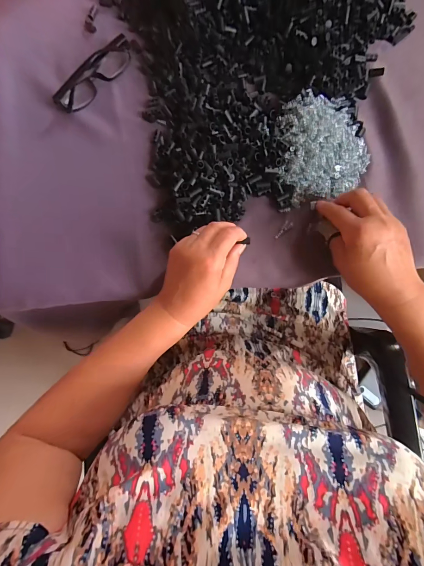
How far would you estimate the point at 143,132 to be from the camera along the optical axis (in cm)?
40.7

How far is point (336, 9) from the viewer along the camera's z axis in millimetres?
375

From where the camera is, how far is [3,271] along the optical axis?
1.270 ft

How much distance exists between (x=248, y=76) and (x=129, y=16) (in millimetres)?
207

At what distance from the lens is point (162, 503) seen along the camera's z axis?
0.187 m

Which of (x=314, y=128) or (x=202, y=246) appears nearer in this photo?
(x=202, y=246)

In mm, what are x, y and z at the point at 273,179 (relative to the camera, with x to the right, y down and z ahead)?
(80, -134, 374)

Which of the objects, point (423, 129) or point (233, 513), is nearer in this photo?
point (233, 513)

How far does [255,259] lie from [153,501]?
26.7 cm

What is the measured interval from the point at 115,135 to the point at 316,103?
275mm

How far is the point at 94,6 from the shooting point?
0.438 meters

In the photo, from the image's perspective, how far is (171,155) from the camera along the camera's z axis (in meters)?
0.378

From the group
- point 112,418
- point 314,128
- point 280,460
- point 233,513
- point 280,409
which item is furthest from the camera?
point 314,128

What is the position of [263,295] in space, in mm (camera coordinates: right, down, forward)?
(89, 22, 499)

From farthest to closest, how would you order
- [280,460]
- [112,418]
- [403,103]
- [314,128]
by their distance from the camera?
[403,103]
[314,128]
[112,418]
[280,460]

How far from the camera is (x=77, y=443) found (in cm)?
29.6

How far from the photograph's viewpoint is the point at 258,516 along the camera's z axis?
19.1 centimetres

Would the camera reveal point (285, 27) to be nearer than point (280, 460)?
No

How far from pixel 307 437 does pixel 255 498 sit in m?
0.062

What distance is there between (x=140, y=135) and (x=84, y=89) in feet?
0.340

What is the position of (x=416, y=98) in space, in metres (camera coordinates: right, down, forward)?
(0.284, -0.256, 0.401)

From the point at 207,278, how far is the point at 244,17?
14.63 inches

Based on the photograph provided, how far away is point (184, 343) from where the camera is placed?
1.467 ft
